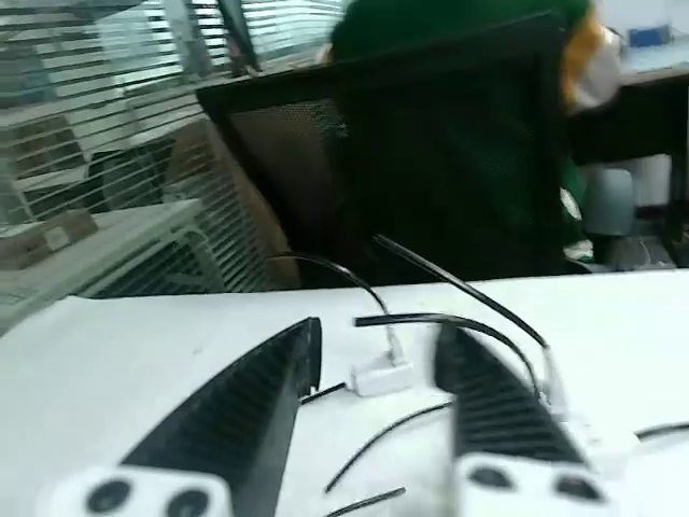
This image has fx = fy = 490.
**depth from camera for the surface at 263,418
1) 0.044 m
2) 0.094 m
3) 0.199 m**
2

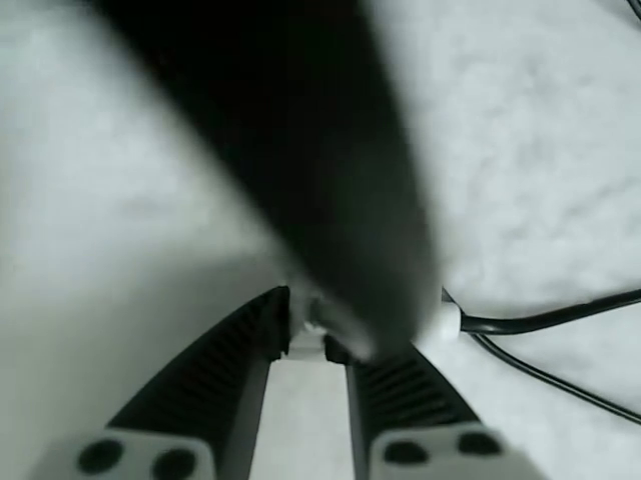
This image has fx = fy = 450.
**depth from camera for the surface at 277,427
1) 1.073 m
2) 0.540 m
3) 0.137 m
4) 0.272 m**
3

